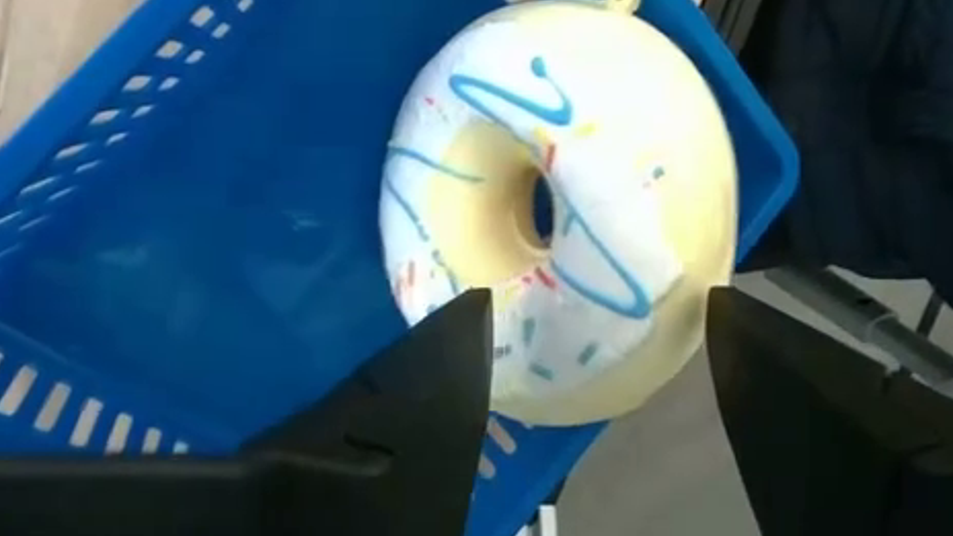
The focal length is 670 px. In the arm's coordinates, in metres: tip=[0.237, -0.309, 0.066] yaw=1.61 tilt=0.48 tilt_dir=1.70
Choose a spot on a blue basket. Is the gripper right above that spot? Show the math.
Blue basket: pixel (189, 231)
Spot straight below the gripper: (594, 302)
Gap right in the image ≈ -0.061 m
Gap up in the image ≈ 0.000 m
Image right, in the arm's axes = (cos(yaw), sin(yaw)) = (cos(1.61), sin(1.61)) = (-0.039, 0.999)
Image up, in the arm's axes = (-sin(yaw), cos(yaw)) = (-0.999, -0.039)
Move = gap right * image right + gap up * image up = -0.061 * (-0.039, 0.999) + 0.000 * (-0.999, -0.039) = (0.002, -0.061) m
New position = tip + move = (0.237, -0.309) + (0.002, -0.061) = (0.239, -0.370) m
Distance to move = sqrt(0.002^2 + (-0.061)^2) = 0.061 m
Lined up (within 0.02 m)? 0.061 >= 0.02, so no
